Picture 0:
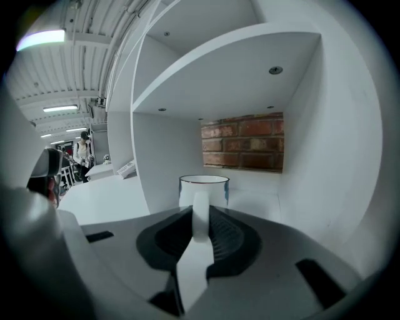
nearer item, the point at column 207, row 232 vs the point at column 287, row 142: The point at column 207, row 232
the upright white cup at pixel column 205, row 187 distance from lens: 11.3 centimeters
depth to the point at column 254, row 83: 9.1 centimeters
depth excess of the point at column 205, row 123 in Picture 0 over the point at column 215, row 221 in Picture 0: 32.8 centimeters
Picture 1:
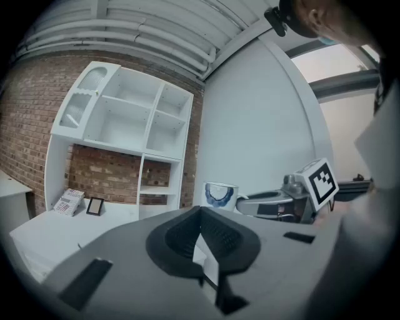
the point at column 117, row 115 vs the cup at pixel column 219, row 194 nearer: The cup at pixel column 219, row 194
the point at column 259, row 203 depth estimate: 13.9 centimeters
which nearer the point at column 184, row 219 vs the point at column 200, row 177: The point at column 184, row 219
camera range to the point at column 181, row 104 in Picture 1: 95.1 centimeters
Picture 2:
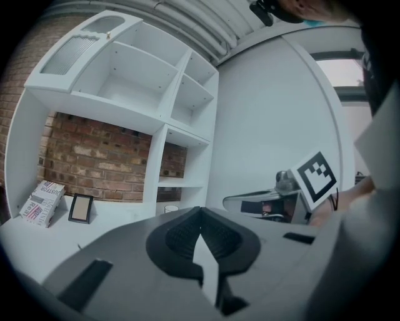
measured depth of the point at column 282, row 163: 53.2 centimeters
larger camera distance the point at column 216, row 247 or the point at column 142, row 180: The point at column 142, row 180
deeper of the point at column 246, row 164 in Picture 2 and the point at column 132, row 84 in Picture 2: The point at column 246, row 164 in Picture 2
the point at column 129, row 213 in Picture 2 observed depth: 43.2 centimeters
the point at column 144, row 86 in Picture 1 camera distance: 68.0 centimeters
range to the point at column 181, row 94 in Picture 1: 80.9 centimeters
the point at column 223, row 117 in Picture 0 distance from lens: 25.8 centimeters
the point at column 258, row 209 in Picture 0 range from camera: 19.2 centimeters
